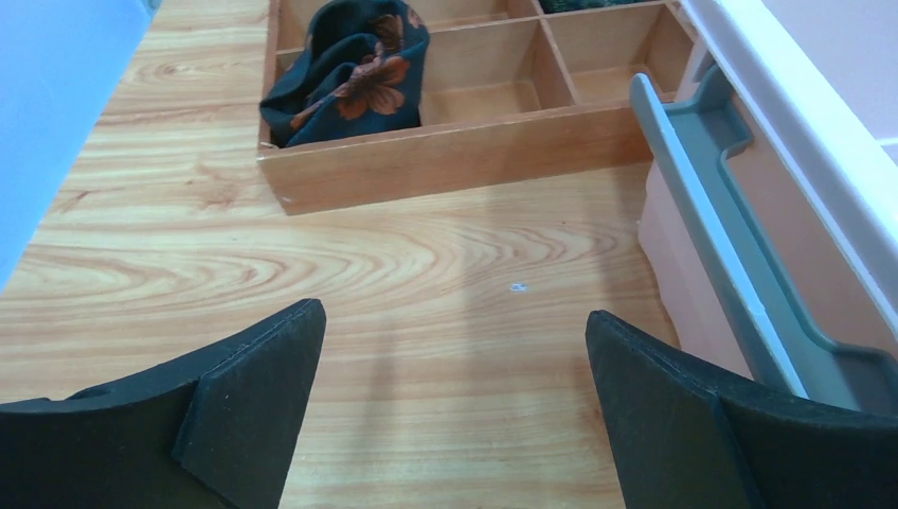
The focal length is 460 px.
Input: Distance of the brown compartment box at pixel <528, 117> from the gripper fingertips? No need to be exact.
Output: 5 in.
